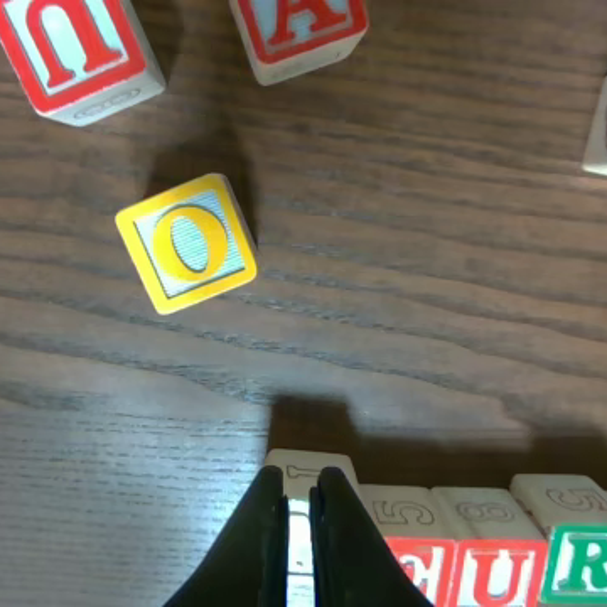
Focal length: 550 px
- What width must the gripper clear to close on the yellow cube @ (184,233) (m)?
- About 0.030 m.
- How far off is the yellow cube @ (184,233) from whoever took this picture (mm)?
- About 143 mm.
